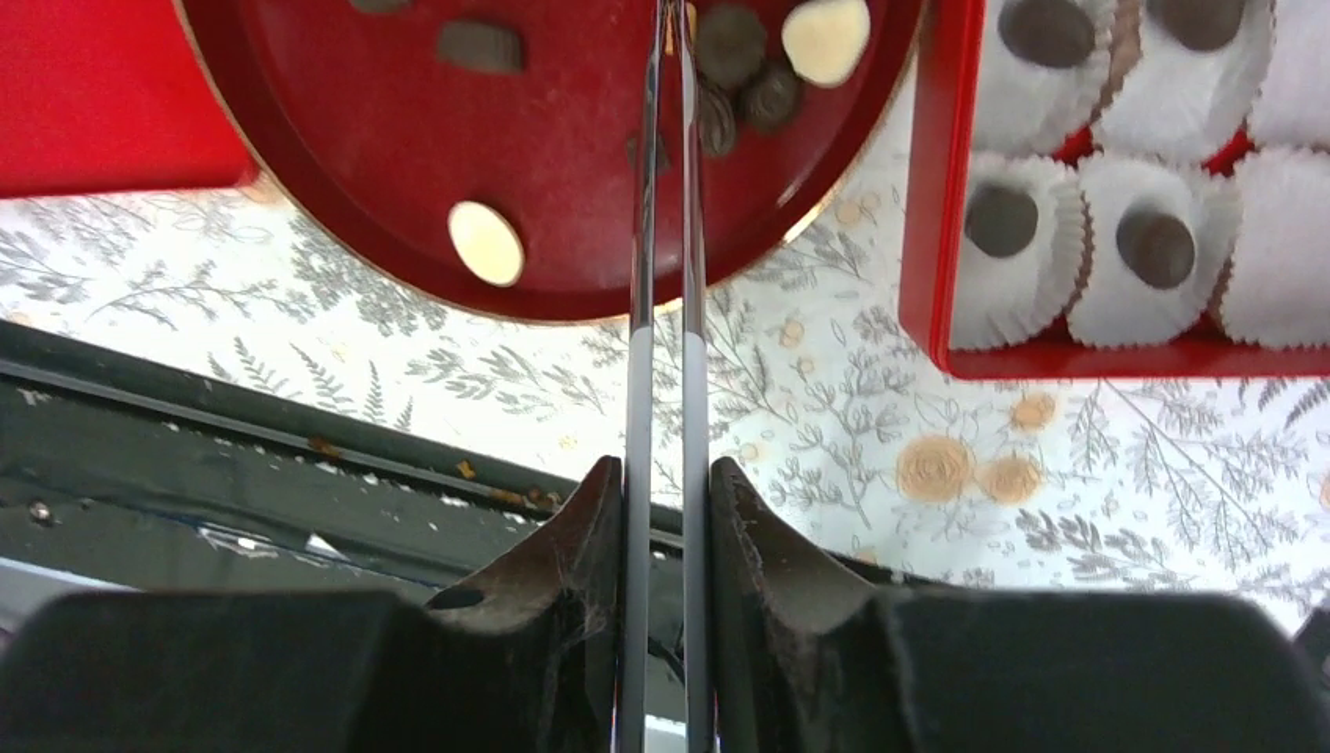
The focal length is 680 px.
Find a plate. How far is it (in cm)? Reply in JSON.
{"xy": [389, 134], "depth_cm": 30.7}
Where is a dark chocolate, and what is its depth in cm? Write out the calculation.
Position in the image: (1064, 38)
Opposite edges: (999, 34), (1093, 34)
Apparent size = 1093 - 999 = 94 px
Physical size: about 3.5 cm
Distance = focal length * physical size / apparent size = 680 * 3.5 / 94 = 25.3 cm
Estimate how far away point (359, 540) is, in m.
0.39
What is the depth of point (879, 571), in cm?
38.1
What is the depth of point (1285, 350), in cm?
29.5
